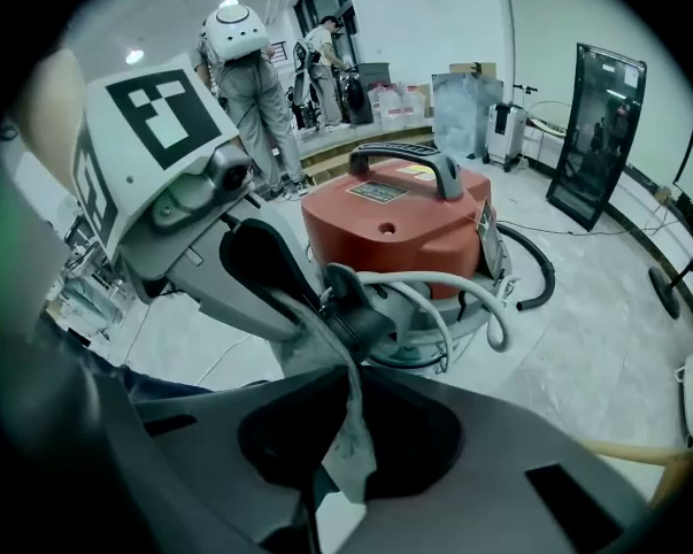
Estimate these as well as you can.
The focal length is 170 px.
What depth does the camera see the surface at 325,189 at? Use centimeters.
19.6 centimeters

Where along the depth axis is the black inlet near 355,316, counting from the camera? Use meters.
0.135 meters

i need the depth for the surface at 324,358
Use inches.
5.1 inches

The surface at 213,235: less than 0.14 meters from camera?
yes

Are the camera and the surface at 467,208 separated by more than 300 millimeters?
no

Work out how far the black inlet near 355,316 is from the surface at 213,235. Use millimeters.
116 millimeters

